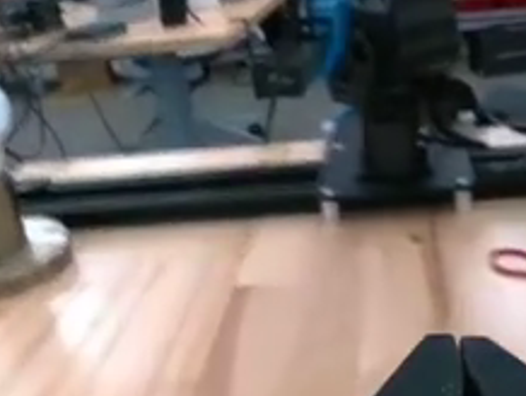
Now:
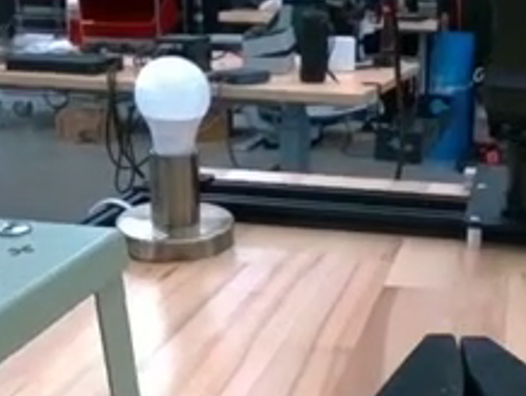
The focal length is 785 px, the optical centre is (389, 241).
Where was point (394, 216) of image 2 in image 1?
[244, 198]
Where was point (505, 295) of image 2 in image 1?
[364, 277]
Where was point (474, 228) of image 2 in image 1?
[328, 201]
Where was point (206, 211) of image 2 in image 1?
[34, 231]
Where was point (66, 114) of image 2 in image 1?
out of view
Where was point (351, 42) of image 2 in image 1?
out of view
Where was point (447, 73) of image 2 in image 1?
out of view
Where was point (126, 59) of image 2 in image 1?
out of view
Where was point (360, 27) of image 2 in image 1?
out of view
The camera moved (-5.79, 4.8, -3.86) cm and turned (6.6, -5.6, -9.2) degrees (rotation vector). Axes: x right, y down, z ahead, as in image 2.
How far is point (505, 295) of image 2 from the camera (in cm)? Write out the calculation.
In image 1: (364, 277)
Lens distortion: small
Without the rotation = (364, 277) rotated by (-6.6, 5.6, 9.2) degrees = (428, 370)
Shift in x = 428 − 505 = -77 px
Pixels from centre = 428 − 389 = 39 px
Depth = (focal length × move right − pixels from centre × move ahead) ÷ shift = (785 × (-5.79) − 39 × (-3.86)) ÷ (-77) = (-4545.15 − (-150.54)) ÷ (-77) = -4394.61 ÷ (-77) = 57.1 cm
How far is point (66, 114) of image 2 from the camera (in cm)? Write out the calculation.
In image 1: out of view, so can't triangulate
Depth ≈ 383.5 cm
